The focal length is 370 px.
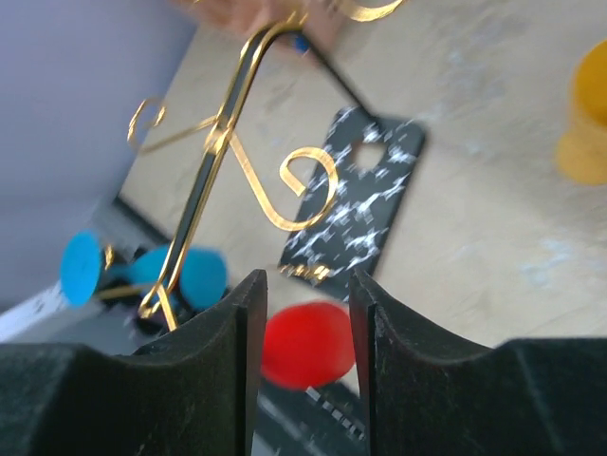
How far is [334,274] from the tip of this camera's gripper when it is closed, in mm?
375

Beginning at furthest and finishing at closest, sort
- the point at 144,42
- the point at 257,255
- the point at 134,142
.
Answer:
the point at 134,142 > the point at 144,42 > the point at 257,255

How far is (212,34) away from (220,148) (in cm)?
56.7

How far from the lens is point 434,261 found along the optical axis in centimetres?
47.6

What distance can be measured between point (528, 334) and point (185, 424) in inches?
17.85

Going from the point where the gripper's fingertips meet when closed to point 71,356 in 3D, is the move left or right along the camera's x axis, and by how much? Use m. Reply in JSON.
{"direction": "left", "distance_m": 0.021}

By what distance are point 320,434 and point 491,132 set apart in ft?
1.510

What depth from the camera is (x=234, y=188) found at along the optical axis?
0.656 meters

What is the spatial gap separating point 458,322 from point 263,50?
1.215ft

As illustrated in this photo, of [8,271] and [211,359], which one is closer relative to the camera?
[211,359]

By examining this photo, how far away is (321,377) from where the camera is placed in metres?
0.300

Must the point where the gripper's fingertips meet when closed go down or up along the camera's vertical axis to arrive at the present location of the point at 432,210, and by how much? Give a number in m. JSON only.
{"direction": "up", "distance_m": 0.045}

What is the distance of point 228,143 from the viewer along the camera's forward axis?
29.8 centimetres

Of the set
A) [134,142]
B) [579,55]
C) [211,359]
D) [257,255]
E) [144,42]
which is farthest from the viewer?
[134,142]

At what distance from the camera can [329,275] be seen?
20.62 inches

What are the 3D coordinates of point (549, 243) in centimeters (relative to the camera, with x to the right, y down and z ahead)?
(27.2, 1.2, 41.8)

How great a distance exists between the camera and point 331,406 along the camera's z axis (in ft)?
1.686

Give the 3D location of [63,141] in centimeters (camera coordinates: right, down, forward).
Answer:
(-47.8, -17.8, 71.3)

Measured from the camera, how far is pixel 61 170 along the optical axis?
2.421 feet

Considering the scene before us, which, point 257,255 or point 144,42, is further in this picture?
point 144,42

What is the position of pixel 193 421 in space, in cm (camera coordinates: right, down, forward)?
(-1.9, 3.1, 6.1)

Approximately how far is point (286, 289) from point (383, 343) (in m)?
0.502

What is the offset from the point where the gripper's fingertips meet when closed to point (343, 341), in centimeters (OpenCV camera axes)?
(2.9, 7.2, 15.4)

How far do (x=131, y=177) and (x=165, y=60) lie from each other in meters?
0.258

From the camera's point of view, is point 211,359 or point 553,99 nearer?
point 211,359

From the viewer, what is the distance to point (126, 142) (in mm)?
807

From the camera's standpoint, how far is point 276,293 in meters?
0.584
